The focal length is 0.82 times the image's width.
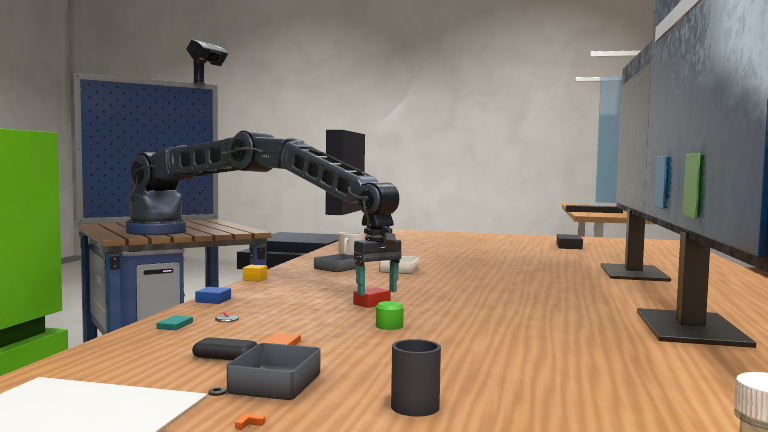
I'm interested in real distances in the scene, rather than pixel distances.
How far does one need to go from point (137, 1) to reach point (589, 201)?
5174 mm

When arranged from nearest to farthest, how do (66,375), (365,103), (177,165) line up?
(66,375), (177,165), (365,103)

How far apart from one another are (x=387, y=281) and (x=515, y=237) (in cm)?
139.6

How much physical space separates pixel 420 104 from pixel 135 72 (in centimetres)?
317.5

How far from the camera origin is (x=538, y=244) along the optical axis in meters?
2.87

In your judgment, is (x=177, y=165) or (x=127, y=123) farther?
(x=127, y=123)

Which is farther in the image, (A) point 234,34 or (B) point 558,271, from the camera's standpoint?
(A) point 234,34

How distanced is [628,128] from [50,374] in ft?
6.07

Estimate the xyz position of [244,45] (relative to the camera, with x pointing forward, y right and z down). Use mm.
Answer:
(6653, -1459, -1784)

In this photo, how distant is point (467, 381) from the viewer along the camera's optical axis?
103.0cm

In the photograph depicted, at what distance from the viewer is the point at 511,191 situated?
618.1cm

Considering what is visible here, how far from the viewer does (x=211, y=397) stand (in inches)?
37.11

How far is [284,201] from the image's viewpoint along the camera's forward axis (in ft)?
21.94

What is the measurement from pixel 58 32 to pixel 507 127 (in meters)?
4.93

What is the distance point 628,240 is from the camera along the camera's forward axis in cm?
208.7

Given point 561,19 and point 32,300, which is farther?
point 561,19

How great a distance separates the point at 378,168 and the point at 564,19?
226.7 centimetres

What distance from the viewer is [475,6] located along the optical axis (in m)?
6.12

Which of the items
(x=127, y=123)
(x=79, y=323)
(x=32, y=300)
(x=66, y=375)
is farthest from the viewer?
(x=79, y=323)

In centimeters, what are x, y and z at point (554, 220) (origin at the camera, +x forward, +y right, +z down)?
(611.5, 163.9, 4.3)

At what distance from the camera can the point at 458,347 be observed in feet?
4.01

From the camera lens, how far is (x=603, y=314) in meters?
1.52

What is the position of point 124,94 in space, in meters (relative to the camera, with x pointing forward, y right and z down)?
(2.537, -1.035, -0.485)
